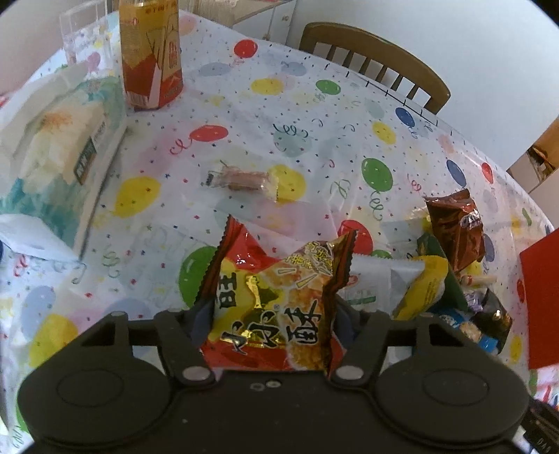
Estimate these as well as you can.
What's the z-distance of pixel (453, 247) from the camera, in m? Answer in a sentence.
Pixel (453, 247) sits about 0.213 m away.
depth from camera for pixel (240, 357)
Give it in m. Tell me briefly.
0.121 m.
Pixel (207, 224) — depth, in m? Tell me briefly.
About 0.196 m from the camera.
